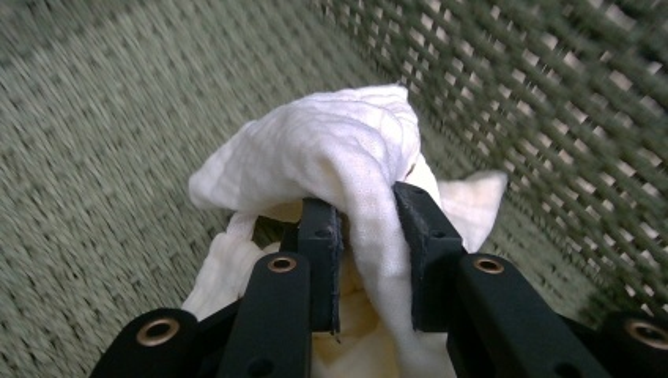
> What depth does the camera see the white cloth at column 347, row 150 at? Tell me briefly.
I'd estimate 9.4cm.
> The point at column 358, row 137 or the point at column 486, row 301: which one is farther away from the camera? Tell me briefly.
The point at column 358, row 137 is the farther one.
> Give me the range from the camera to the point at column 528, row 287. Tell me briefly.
I'd say 6.4cm.
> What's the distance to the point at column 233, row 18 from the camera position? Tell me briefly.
22.1cm, roughly.
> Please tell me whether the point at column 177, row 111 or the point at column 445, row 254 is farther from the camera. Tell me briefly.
It's the point at column 177, row 111.
